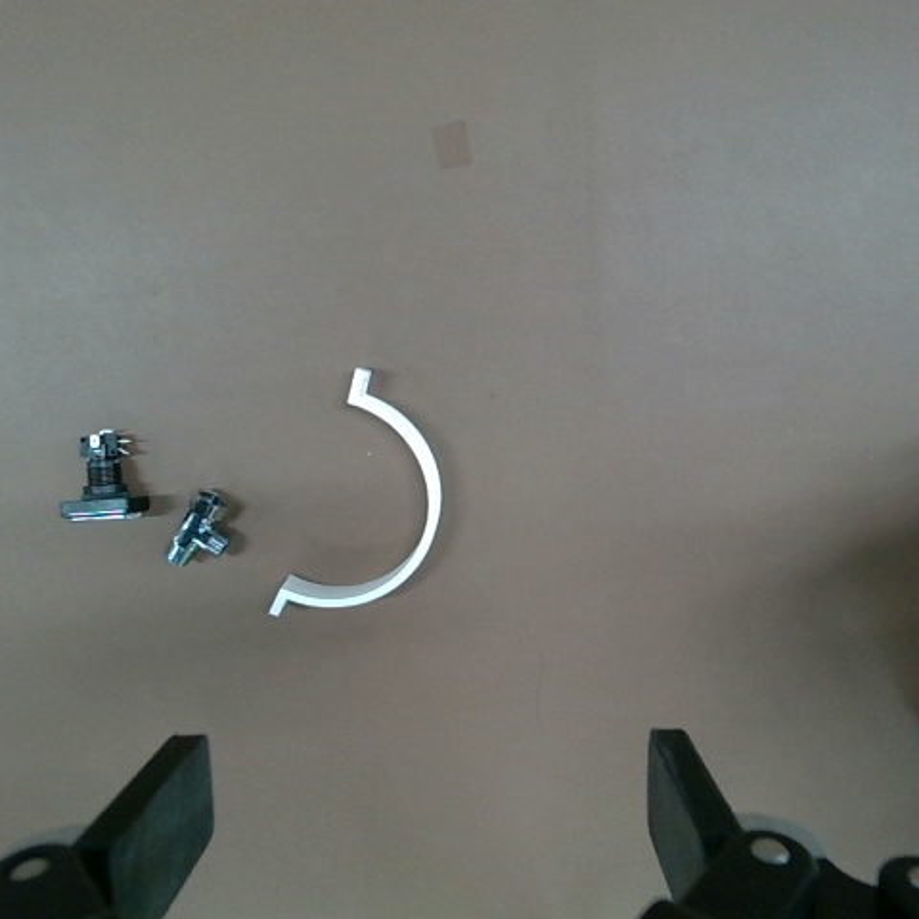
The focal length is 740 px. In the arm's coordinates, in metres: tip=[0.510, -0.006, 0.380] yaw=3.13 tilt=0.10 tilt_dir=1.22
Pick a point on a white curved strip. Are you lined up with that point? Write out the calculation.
White curved strip: pixel (303, 592)
Going straight down, the gripper lands at: (483, 459)
Offset right in the image ~ -0.135 m
Offset up in the image ~ -0.097 m
Image right, in the arm's axes = (cos(yaw), sin(yaw)) = (cos(3.13), sin(3.13)) = (-1.000, 0.012)
Image up, in the arm's axes = (-sin(yaw), cos(yaw)) = (-0.012, -1.000)
Move = offset right * image right + offset up * image up = -0.135 * (-1.000, 0.012) + (-0.097) * (-0.012, -1.000) = (0.136, 0.095) m
New position = tip + move = (0.510, -0.006) + (0.136, 0.095) = (0.646, 0.089) m
Length of the move = sqrt(0.136**2 + 0.095**2) = 0.166 m
Lined up (within 0.02 m)? 0.166 >= 0.02, so no
